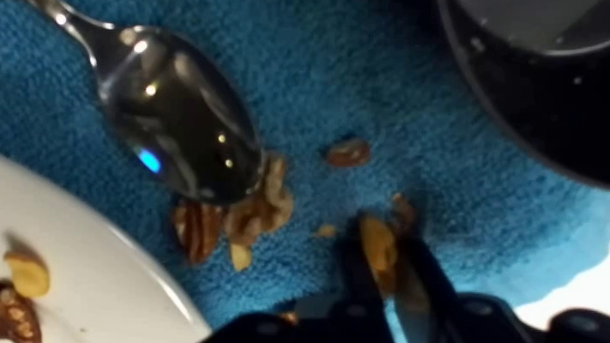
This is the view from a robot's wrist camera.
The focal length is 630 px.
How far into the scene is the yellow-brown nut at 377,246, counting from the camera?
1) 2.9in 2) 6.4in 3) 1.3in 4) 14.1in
2)
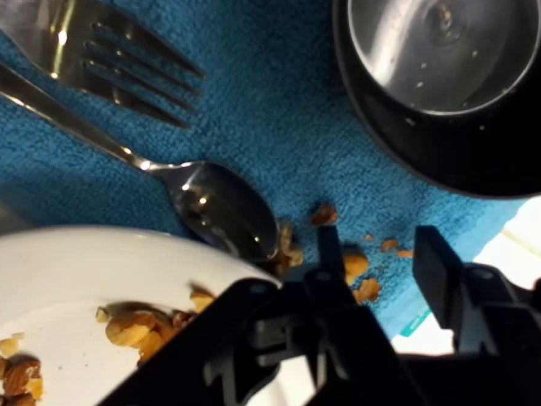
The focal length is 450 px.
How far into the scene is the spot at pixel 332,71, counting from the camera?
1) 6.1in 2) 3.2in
1)
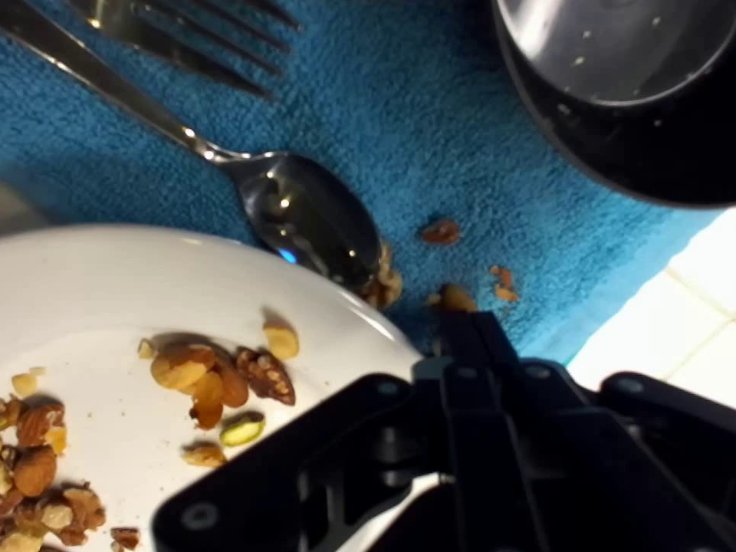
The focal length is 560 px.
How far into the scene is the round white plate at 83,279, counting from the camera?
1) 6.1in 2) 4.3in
1)
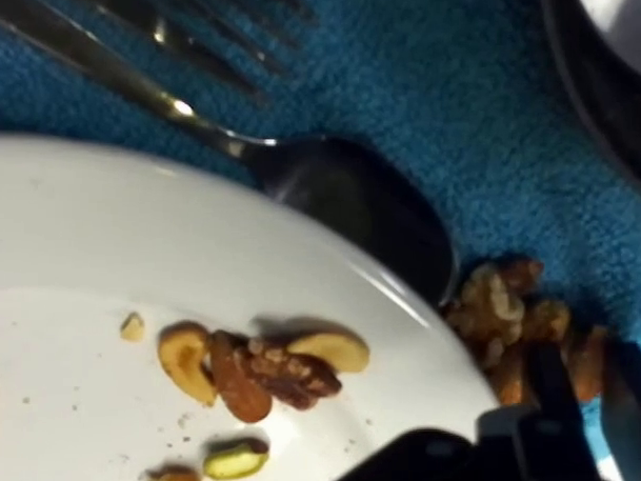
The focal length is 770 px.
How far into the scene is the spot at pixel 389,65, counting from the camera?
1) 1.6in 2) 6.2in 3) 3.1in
2)
